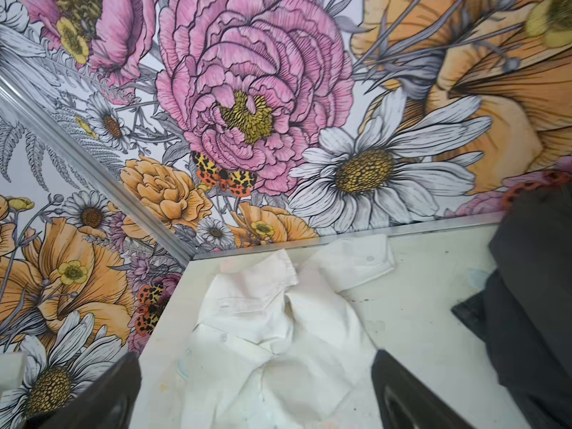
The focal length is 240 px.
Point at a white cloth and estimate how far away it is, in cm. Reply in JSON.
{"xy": [282, 347], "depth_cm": 39.7}
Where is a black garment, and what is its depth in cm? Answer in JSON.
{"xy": [539, 319], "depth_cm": 24.9}
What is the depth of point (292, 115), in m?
0.40
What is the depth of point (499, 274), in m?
0.31
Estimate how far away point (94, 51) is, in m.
0.43
